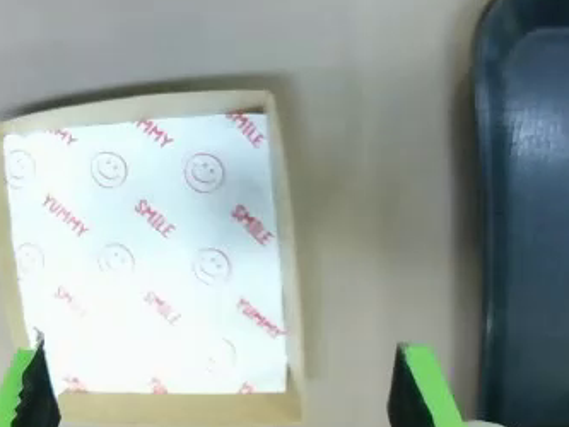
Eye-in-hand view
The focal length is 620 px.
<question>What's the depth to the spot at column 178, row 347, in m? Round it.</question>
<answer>0.29 m.</answer>
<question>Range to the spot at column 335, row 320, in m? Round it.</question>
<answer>Its depth is about 0.28 m.</answer>
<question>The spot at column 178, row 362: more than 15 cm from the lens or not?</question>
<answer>Yes.</answer>
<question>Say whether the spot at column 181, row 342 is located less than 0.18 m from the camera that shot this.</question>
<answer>No.</answer>
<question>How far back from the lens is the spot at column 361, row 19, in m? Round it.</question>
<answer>About 0.25 m from the camera.</answer>
